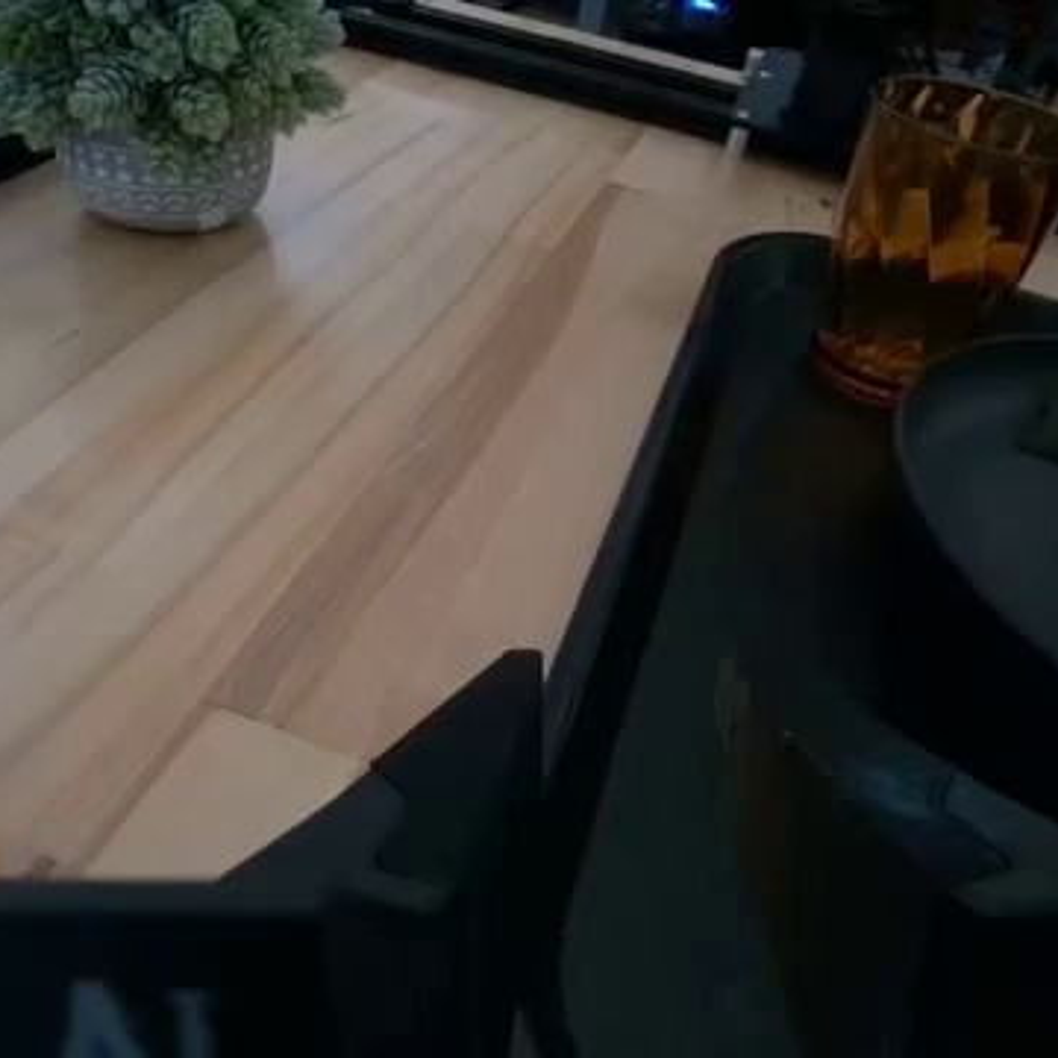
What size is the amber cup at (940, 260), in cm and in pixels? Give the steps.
Actual span ~ 13.0 cm
Opposite edges: (893, 404), (997, 91)
Span in pixels = sqrt((997 - 893)**2 + (404 - 91)**2) = 330 px
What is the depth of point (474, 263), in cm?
45.5
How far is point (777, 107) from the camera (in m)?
0.62
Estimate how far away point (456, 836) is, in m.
0.07
